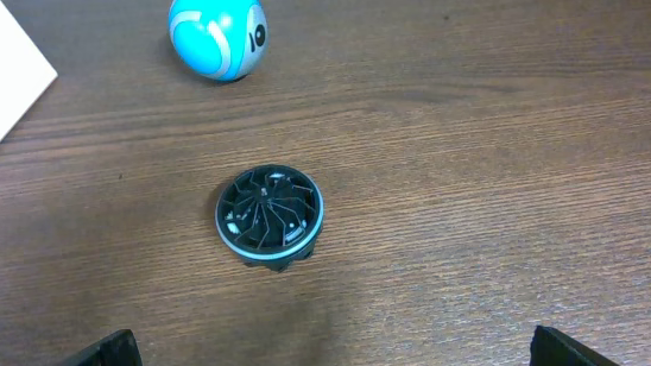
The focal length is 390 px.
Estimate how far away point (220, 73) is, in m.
0.24
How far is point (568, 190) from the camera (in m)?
0.22
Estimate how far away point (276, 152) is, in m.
0.23
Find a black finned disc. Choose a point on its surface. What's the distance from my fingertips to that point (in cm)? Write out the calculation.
Where the fingertips would meet: pixel (323, 351), depth ~ 9.5 cm
Black finned disc: pixel (270, 218), depth ~ 18.4 cm
Ahead = object depth - fingertip depth = 18.4 - 9.5 = 8.9 cm
Right of the fingertips ~ -2.6 cm
Down from the fingertips ~ -3.1 cm
Straight-line distance = sqrt(ahead**2 + right**2 + down**2) = sqrt(8.9**2 + (-2.6)**2 + (-3.1)**2) = 9.8 cm
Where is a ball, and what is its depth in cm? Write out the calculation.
Location: (217, 37)
Edges: (170, 39), (266, 39)
Span in pixels = 266 - 170 = 96 px
Real span ~ 5.8 cm
Distance = focal length * real span / span in pixels = 390 * 5.8 / 96 = 23.6 cm
